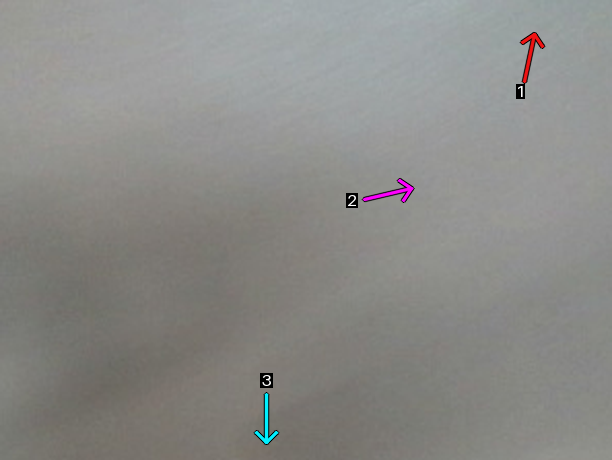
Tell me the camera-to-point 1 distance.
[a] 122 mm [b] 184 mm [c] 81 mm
b
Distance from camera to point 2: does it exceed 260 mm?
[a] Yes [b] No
b
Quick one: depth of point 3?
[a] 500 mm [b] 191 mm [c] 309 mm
b
